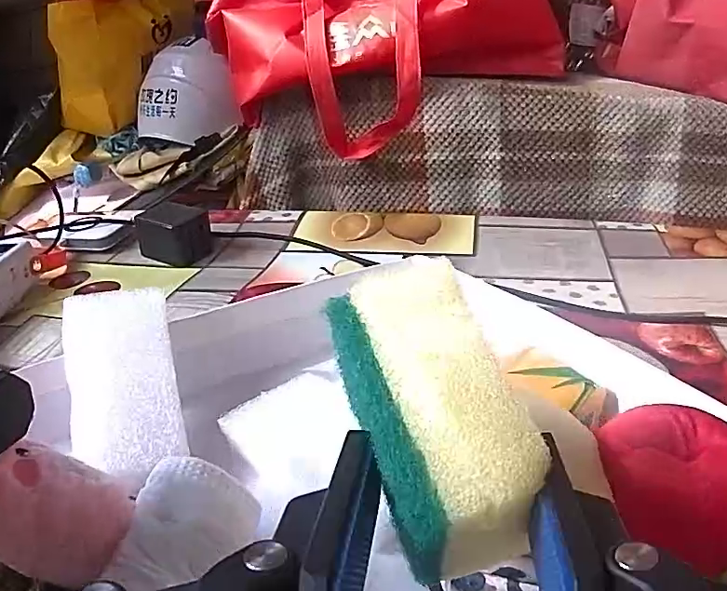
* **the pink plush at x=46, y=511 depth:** 147 mm
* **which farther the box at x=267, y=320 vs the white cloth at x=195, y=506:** the box
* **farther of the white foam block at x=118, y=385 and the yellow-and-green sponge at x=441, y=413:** the white foam block
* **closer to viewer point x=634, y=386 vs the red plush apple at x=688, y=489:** the red plush apple at x=688, y=489
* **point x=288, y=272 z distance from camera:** 437 mm
